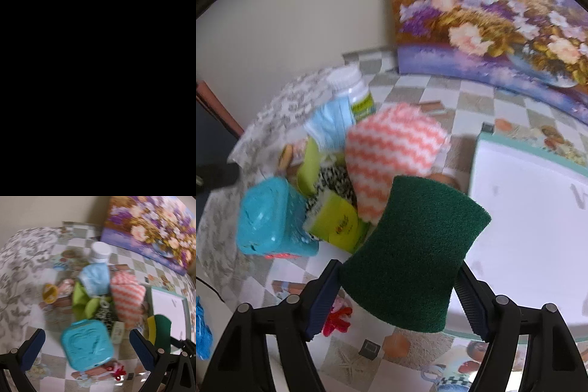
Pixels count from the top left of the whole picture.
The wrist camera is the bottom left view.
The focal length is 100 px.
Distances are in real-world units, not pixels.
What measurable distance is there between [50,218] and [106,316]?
51.7 cm

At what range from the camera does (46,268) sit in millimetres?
281

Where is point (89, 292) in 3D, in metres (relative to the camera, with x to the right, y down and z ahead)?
(-0.019, -0.003, 0.239)

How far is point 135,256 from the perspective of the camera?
40.2cm

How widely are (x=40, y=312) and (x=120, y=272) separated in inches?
9.53

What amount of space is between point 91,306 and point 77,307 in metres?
0.045

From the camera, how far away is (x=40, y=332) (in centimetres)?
8.6

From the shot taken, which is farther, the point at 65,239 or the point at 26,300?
the point at 65,239

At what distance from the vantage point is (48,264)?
288 millimetres

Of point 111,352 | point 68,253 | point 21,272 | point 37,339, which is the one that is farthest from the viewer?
point 68,253

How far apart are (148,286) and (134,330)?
0.978 feet

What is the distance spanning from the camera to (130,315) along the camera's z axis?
0.227 m

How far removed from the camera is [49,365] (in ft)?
0.574

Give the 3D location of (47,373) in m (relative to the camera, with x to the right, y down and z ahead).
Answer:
(-0.119, 0.195, 0.162)

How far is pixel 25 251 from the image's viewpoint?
29.2cm

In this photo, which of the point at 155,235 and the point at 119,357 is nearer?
the point at 119,357

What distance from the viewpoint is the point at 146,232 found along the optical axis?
1.088ft
